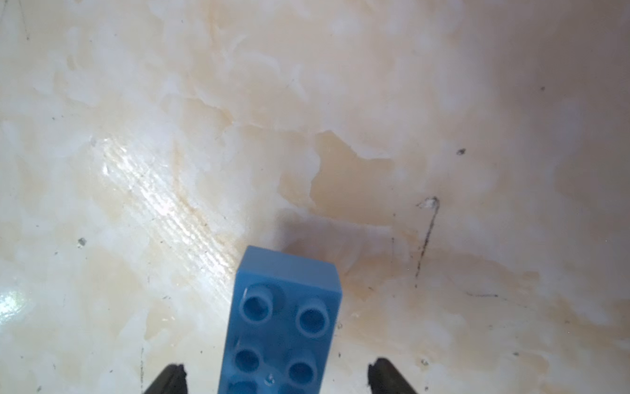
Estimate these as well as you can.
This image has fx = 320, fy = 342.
[request] Which is the far one, point column 510, row 323 or point column 166, row 45?
[reply] point column 510, row 323
[request] If I drew a straight line from point column 510, row 323 to point column 309, row 183, how long would it be? Use cm.
[reply] 9.8
[request] How much distance separates the camera from point column 366, row 184? Use cm.
[reply] 12.6
[request] how far point column 166, row 45 from point column 420, row 88
Use cm.
[reply] 9.5
[request] Quick one: depth of point column 194, row 178? Use cm.
[reply] 12.2
[request] What's the depth to point column 420, row 88? Use cm.
[reply] 12.1
